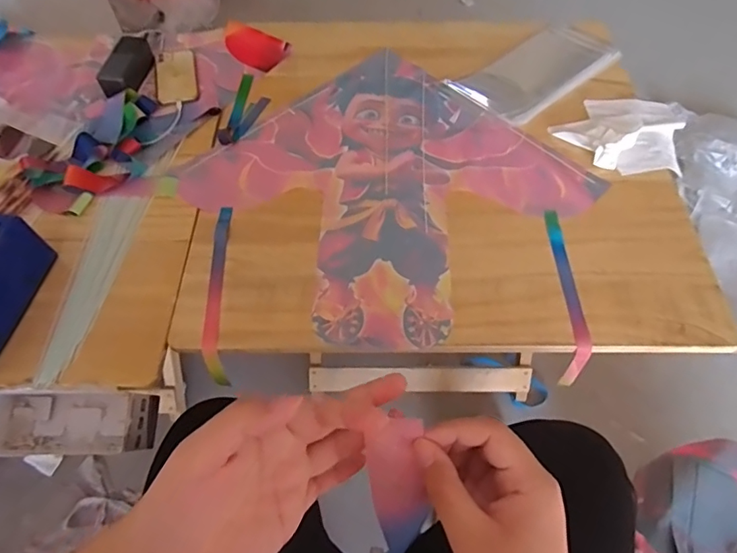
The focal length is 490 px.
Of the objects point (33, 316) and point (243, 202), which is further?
point (243, 202)

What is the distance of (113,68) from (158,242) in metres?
0.385

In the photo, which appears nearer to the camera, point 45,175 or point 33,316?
point 33,316

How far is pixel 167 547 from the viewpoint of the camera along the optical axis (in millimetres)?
257

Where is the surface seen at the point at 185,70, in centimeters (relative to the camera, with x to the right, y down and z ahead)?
(-34.9, -39.2, 94.5)

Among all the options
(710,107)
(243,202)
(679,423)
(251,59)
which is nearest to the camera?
(243,202)

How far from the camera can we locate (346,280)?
2.347 feet

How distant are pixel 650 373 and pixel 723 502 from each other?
504 mm

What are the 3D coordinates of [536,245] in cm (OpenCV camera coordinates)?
(25.1, -4.6, 74.1)

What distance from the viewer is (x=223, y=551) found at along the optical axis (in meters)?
0.274

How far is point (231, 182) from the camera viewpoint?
81.6 centimetres

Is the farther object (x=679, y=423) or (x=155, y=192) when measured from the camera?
(x=679, y=423)

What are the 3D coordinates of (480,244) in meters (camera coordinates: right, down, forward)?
(0.169, -0.048, 0.746)

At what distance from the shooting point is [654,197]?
79.2 centimetres

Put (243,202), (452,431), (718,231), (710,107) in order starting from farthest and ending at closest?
1. (710,107)
2. (718,231)
3. (243,202)
4. (452,431)

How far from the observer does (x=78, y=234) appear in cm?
75.5

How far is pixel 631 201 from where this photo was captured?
0.783 metres

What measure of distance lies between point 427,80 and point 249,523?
0.848 m

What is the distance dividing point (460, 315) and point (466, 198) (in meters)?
0.213

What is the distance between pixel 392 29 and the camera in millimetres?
1019

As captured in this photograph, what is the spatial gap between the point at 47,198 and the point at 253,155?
1.085 feet

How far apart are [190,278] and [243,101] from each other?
0.378 m

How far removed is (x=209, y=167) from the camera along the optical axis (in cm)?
83.6
